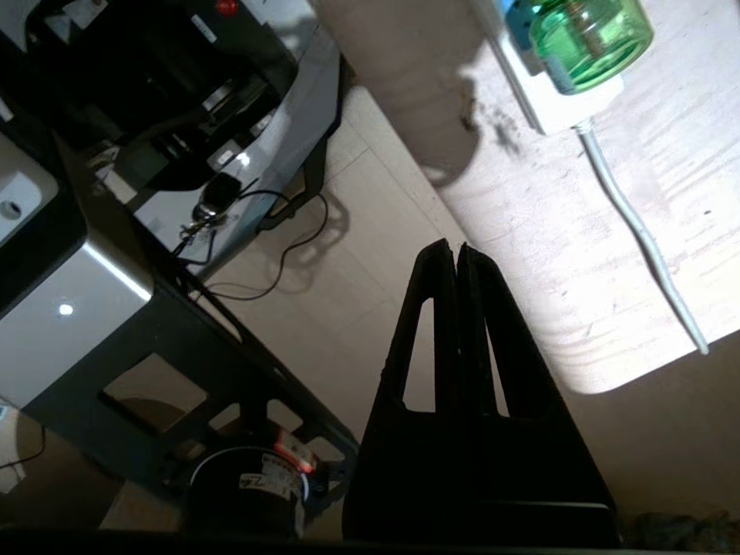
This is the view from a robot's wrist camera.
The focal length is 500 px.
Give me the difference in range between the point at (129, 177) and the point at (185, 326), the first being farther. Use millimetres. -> 705
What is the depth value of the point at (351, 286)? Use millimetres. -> 1350
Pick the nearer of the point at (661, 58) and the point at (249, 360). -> point at (661, 58)
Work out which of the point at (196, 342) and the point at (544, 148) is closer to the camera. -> point at (544, 148)
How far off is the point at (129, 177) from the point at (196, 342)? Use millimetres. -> 833
